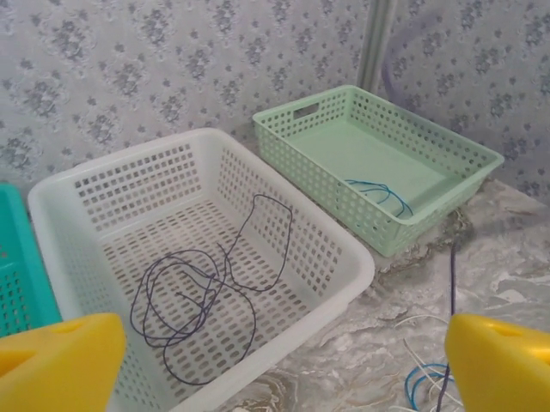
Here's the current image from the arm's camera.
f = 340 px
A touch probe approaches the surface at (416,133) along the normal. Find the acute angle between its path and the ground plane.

2 deg.

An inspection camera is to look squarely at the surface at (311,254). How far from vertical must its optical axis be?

76 deg.

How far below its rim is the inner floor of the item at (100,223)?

10 cm.

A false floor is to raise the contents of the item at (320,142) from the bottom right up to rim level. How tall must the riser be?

8 cm.

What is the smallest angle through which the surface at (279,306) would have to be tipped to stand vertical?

89 deg.

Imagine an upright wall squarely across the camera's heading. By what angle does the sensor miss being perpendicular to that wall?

46 deg.

